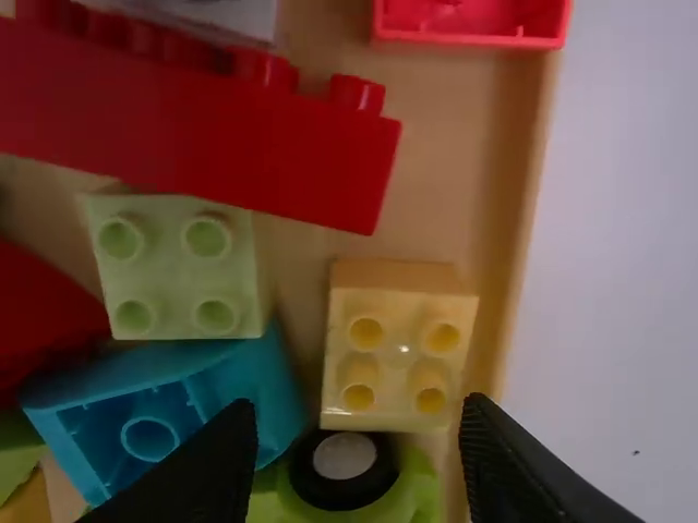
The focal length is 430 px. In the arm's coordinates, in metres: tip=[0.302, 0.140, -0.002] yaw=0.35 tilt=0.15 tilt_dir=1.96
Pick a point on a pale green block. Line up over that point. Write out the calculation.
Pale green block: pixel (175, 264)
Where the gripper would land: (360, 408)
Offset right in the picture ≈ -0.038 m
Offset up in the picture ≈ 0.037 m
Picture right, in the arm's axes = (cos(yaw), sin(yaw)) = (cos(0.35), sin(0.35)) = (0.939, 0.343)
Picture up, in the arm's axes = (-sin(yaw), cos(yaw)) = (-0.343, 0.939)
Move = offset right × picture right + offset up × picture up = -0.038 × (0.939, 0.343) + 0.037 × (-0.343, 0.939) = (-0.048, 0.022) m
Target = tip + move = (0.302, 0.140) + (-0.048, 0.022) = (0.254, 0.162) m
Distance to move = √((-0.048)² + 0.022²) = 0.053 m
Lined up before moving (within 0.02 m)? 0.053 ≥ 0.02, so no
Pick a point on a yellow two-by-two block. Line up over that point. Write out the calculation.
Yellow two-by-two block: pixel (399, 347)
Where the gripper would land: (360, 408)
Offset right in the picture ≈ 0.008 m
Offset up in the picture ≈ 0.016 m
Picture right, in the arm's axes = (cos(yaw), sin(yaw)) = (cos(0.35), sin(0.35)) = (0.939, 0.343)
Picture up, in the arm's axes = (-sin(yaw), cos(yaw)) = (-0.343, 0.939)
Move = offset right × picture right + offset up × picture up = 0.008 × (0.939, 0.343) + 0.016 × (-0.343, 0.939) = (0.002, 0.018) m
Target = tip + move = (0.302, 0.140) + (0.002, 0.018) = (0.304, 0.158) m
Distance to move = √(0.002² + 0.018²) = 0.018 m
Lined up before moving (within 0.02 m)? 0.018 < 0.02, so yes
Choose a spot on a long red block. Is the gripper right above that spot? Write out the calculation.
Long red block: pixel (218, 121)
Where the gripper would land: (360, 408)
Offset right in the picture ≈ -0.022 m
Offset up in the picture ≈ 0.063 m
Picture right, in the arm's axes = (cos(yaw), sin(yaw)) = (cos(0.35), sin(0.35)) = (0.939, 0.343)
Picture up, in the arm's axes = (-sin(yaw), cos(yaw)) = (-0.343, 0.939)
Move = offset right × picture right + offset up × picture up = -0.022 × (0.939, 0.343) + 0.063 × (-0.343, 0.939) = (-0.042, 0.052) m
Target = tip + move = (0.302, 0.140) + (-0.042, 0.052) = (0.260, 0.192) m
Distance to move = √((-0.042)² + 0.052²) = 0.067 m
Lined up (within 0.02 m)? 0.067 ≥ 0.02, so no
